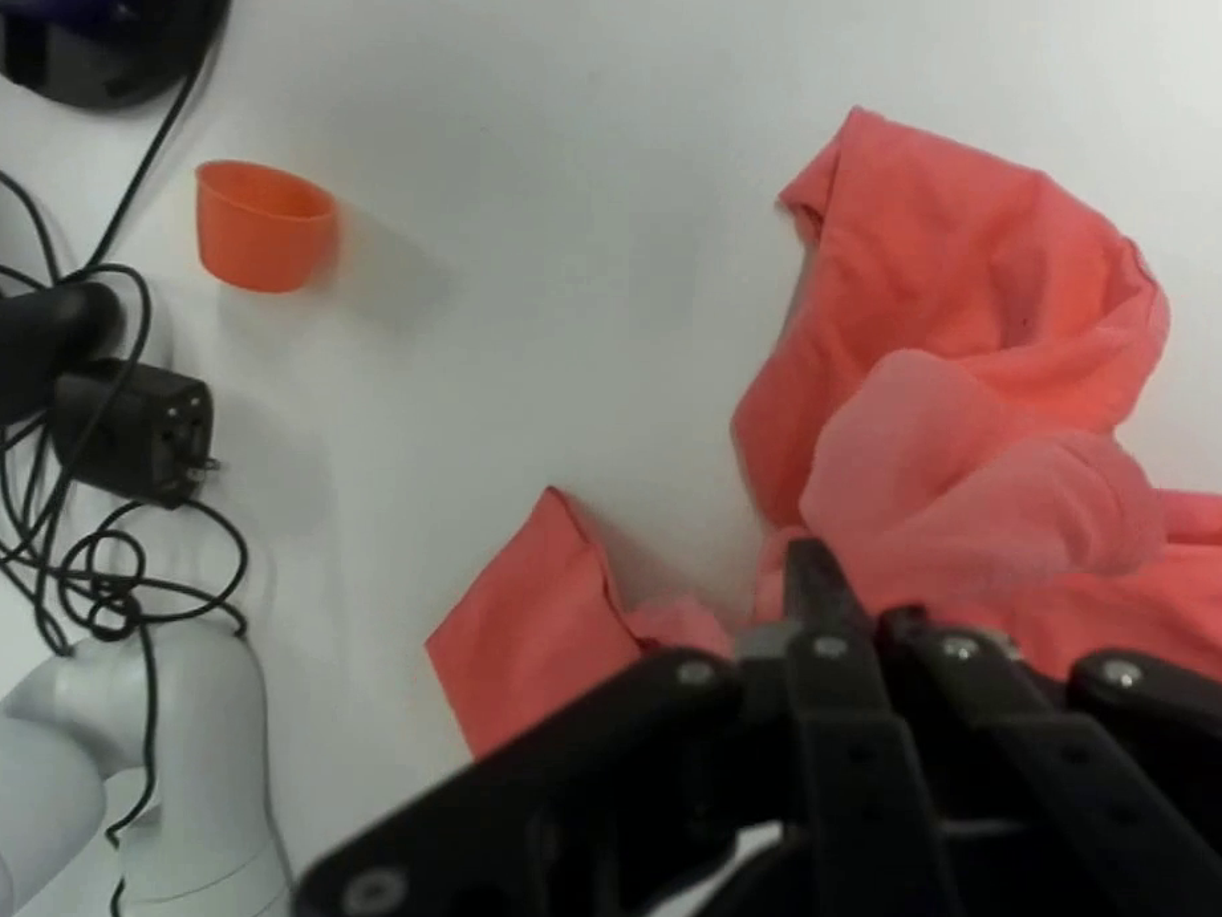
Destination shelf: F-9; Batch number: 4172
[request] Give the depth of the orange cup at x=264, y=232 relative to the camera. Round it. Answer in a sentence.
[reply] The distance from the camera to the orange cup at x=264, y=232 is 0.42m.
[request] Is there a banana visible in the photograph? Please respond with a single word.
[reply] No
[request] Please check if the orange cup at x=264, y=232's width goes beyond 0.093m.
[reply] nope
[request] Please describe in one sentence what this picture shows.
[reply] A black gripper is positioned over a crumpled reddish-pink cloth on a pale surface, with an orange cup, tangled black cables, a black plug adapter and part of a white robot arm to the left.
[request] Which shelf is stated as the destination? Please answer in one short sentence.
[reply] The destination shelf is F-9.
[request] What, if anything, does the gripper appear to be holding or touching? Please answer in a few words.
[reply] A reddish-pink cloth.
